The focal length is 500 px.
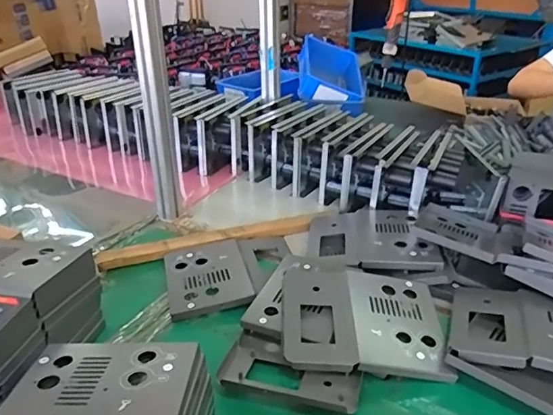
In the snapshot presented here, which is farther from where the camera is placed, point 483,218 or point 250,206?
point 250,206

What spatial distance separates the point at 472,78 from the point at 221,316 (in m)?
2.00

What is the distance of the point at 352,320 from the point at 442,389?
0.467 feet

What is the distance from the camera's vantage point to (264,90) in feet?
4.33

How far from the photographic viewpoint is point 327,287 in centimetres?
75.7

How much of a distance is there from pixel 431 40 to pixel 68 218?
6.520 feet

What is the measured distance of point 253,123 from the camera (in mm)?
1172

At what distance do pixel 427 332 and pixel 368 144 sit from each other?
1.569 ft

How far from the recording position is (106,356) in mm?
551

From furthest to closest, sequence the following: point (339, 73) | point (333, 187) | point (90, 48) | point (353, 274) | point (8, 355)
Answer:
point (90, 48), point (339, 73), point (333, 187), point (353, 274), point (8, 355)

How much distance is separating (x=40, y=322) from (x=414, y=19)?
2.44 meters

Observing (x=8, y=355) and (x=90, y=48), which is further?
(x=90, y=48)

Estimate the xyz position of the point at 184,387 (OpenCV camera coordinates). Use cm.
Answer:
(-9.3, 18.3, 50.3)

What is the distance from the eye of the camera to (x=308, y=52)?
1.74 m

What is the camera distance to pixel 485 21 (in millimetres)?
2552

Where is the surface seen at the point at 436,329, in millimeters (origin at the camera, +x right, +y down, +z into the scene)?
(228, 174, 709)

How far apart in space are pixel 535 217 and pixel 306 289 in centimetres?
45.2

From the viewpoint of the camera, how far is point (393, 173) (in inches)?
38.99

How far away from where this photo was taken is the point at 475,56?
233.6 centimetres

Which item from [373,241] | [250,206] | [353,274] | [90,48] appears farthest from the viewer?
[90,48]

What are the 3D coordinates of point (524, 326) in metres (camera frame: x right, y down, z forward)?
(0.340, 0.164, 0.683)

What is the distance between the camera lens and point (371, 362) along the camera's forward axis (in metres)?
0.64

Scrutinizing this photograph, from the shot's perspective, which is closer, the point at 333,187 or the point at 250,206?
the point at 333,187
